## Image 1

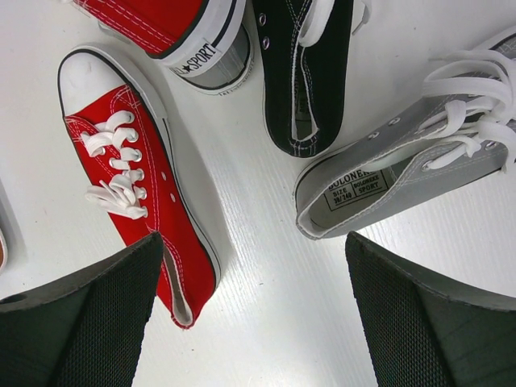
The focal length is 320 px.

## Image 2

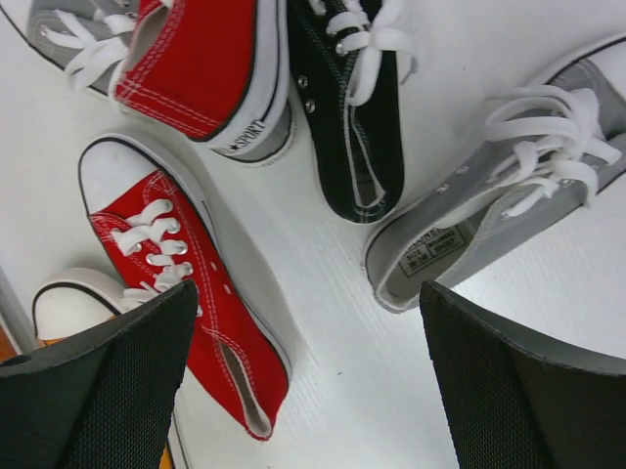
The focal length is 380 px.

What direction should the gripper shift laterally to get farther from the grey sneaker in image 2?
right

